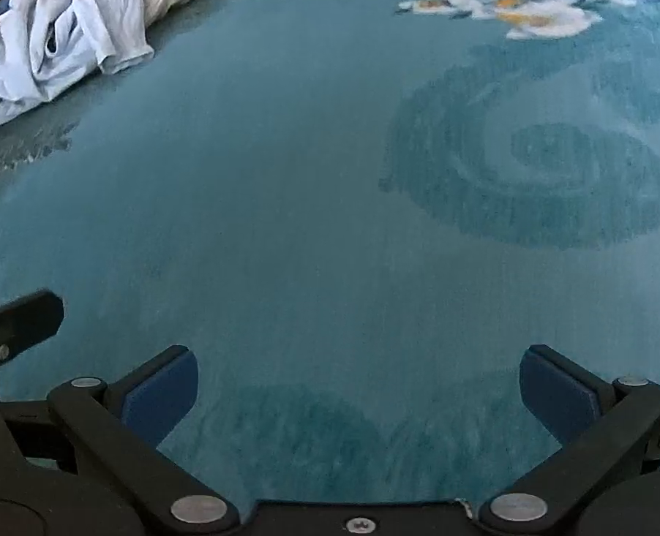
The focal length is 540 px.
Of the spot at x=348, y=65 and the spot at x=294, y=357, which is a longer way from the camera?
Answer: the spot at x=348, y=65
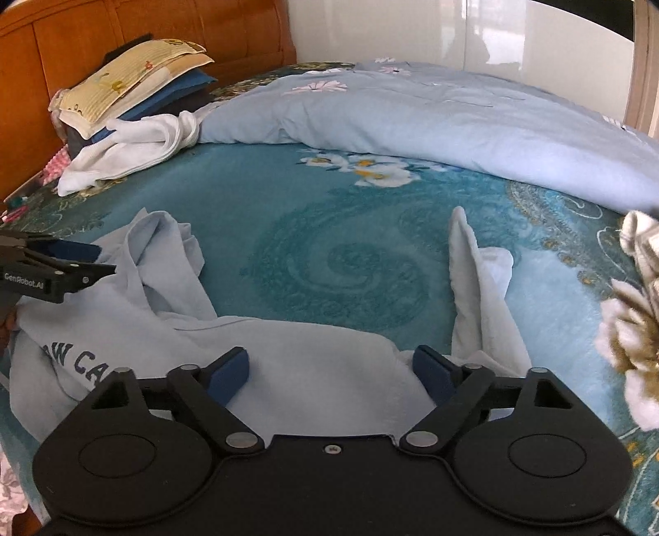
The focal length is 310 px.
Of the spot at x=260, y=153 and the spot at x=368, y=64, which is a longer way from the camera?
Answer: the spot at x=368, y=64
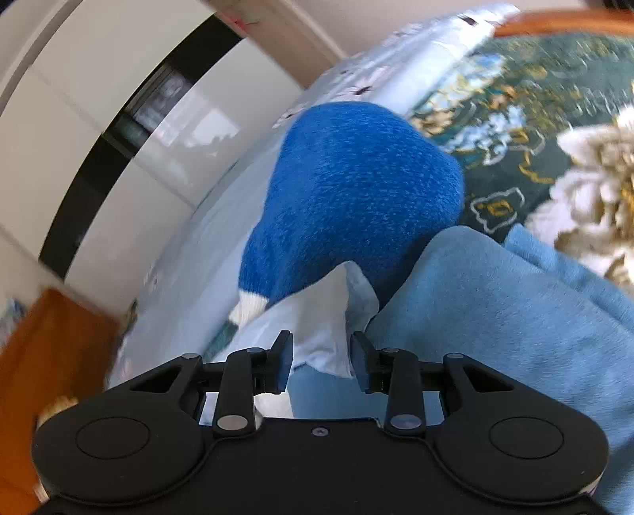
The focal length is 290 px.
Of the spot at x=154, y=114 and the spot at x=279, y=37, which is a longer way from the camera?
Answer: the spot at x=279, y=37
